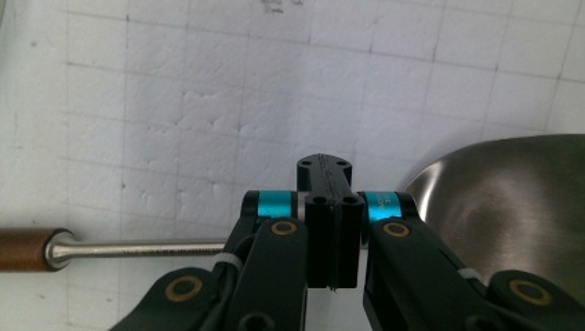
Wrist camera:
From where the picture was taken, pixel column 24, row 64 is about 12cm away.
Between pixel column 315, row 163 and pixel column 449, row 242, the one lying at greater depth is pixel column 449, row 242.
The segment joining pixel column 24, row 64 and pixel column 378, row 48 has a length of 14cm.
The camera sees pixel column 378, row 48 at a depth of 11cm.
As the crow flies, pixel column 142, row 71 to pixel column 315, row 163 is 8cm.
